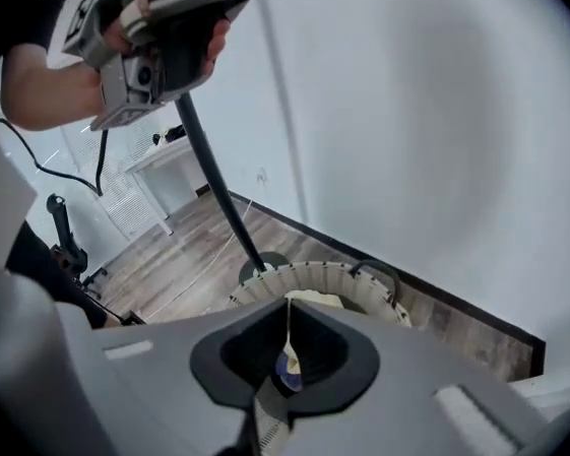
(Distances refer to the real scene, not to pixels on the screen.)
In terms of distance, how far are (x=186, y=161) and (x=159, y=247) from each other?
1084 millimetres

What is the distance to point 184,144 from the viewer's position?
1.188 m

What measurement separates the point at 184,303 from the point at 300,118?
3.802 feet

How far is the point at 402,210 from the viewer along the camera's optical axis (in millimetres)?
460

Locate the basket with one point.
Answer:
[364, 273]

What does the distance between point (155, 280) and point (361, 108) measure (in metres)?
1.617

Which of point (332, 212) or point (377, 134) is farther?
point (332, 212)

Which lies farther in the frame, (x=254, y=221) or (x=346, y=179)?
(x=254, y=221)

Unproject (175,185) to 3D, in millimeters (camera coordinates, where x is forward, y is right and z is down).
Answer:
(1697, -1413, -539)

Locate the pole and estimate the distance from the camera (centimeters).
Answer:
(216, 187), 48.6 centimeters

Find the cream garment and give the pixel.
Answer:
(313, 298)

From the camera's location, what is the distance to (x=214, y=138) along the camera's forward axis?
3.618 feet

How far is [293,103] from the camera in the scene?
1.600 ft

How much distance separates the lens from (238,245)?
107.5cm

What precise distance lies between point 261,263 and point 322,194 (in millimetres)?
454

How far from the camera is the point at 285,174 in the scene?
79.9cm

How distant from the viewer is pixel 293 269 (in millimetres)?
379

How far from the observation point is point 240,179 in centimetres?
120.1

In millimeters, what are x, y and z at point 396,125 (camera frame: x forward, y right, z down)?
(312, 305, -280)

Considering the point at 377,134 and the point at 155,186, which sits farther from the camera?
the point at 155,186
